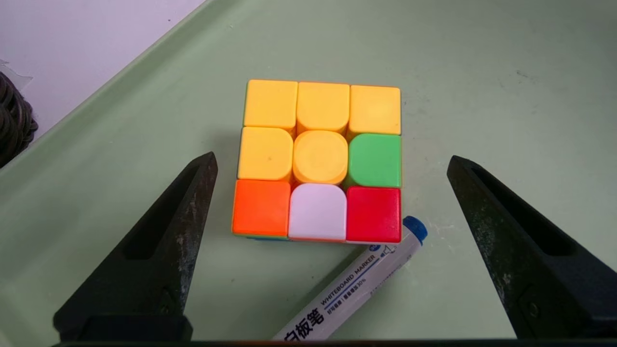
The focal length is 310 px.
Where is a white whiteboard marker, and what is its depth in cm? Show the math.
Location: (356, 284)
Opposite edges: (340, 274), (366, 301)
Apparent span = sqrt((366 - 340)^2 + (301 - 274)^2) = 37 px
True span: about 1.6 cm
Depth = focal length * true span / apparent span = 310 * 1.6 / 37 = 13.4 cm
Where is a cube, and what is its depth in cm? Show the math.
Location: (321, 159)
Opposite edges: (293, 155), (348, 158)
Apparent span = sqrt((348 - 293)^2 + (158 - 155)^2) = 55 px
True span: about 1.9 cm
Depth = focal length * true span / apparent span = 310 * 1.9 / 55 = 10.7 cm
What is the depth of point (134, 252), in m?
0.076
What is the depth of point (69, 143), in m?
0.162
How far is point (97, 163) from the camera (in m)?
0.162
